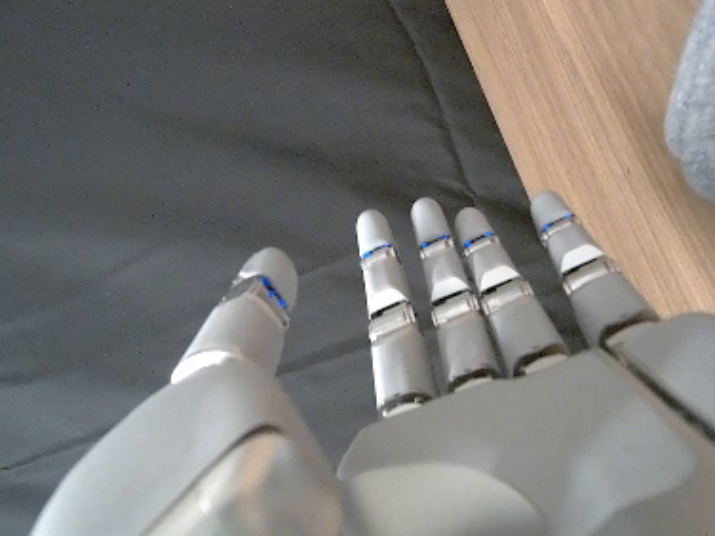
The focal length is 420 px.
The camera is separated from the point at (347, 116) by 50.5 centimeters.
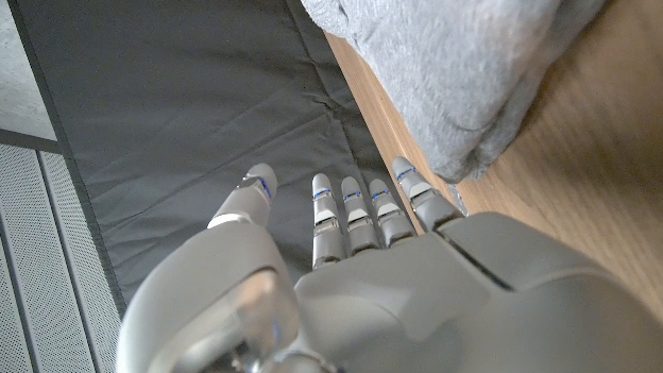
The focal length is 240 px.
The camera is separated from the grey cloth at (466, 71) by 8.1 centimeters.
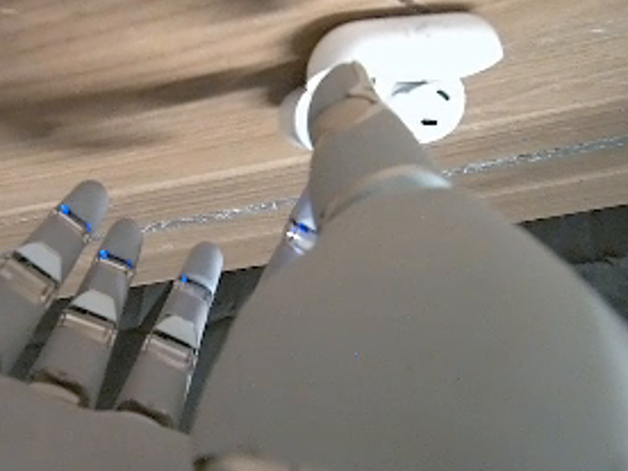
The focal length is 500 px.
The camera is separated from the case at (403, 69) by 17.8 centimeters.
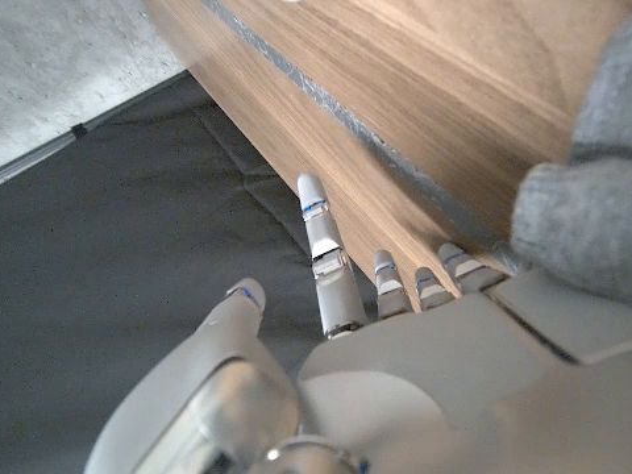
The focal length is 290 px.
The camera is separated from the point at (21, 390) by 44.8 centimeters.
